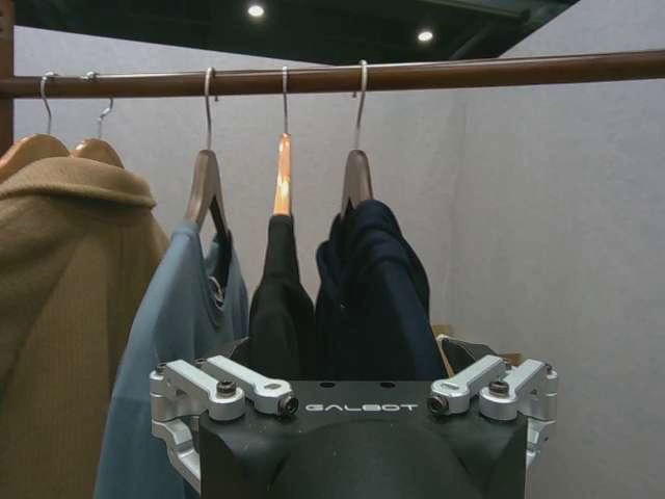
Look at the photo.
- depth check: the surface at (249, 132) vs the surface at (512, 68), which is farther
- the surface at (249, 132)
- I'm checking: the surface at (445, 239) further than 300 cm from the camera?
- no
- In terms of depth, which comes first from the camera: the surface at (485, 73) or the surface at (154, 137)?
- the surface at (485, 73)
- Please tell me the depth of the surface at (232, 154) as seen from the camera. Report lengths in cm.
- about 114.6 cm
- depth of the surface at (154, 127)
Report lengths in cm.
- about 110.4 cm
